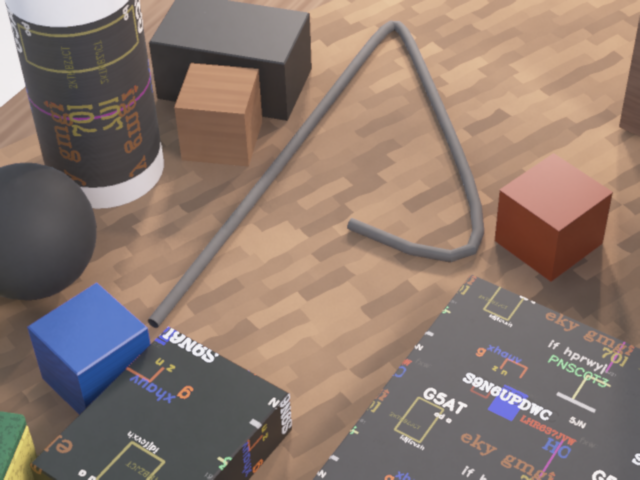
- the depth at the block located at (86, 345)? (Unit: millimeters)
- About 566 mm.
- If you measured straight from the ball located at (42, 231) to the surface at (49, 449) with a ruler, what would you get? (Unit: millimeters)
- About 107 mm.
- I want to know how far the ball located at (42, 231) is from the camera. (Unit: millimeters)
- About 593 mm.
